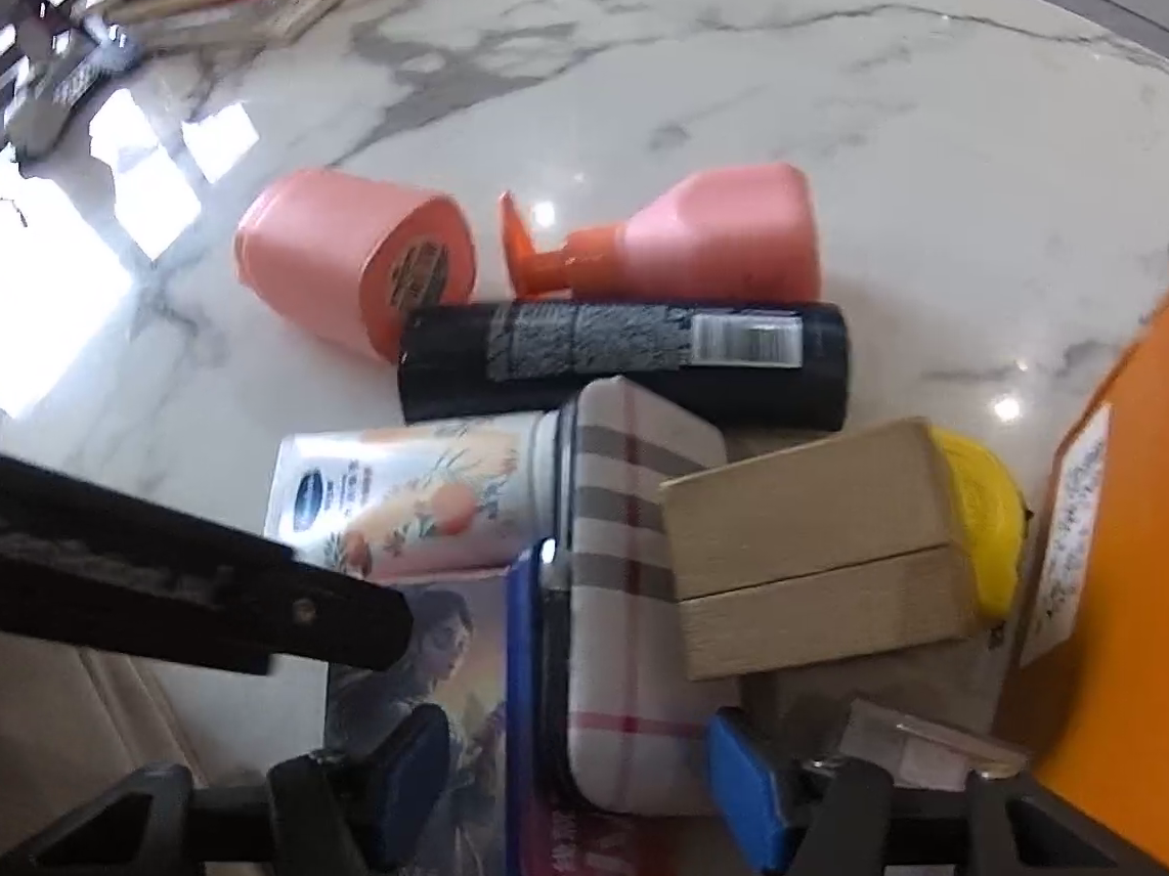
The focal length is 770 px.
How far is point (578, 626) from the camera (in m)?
0.162
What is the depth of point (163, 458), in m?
0.266
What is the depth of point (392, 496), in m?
0.219
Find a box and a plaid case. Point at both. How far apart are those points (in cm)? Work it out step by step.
Box: at (818, 551), depth: about 14.5 cm
Plaid case: at (636, 721), depth: about 15.7 cm
Gap across the image: about 5.0 cm
Depth gap = 15.7 - 14.5 = 1.2 cm
Straight-line distance = sqrt(gap across the image^2 + depth gap^2) = sqrt(5.0^2 + 1.2^2) = 5.1 cm
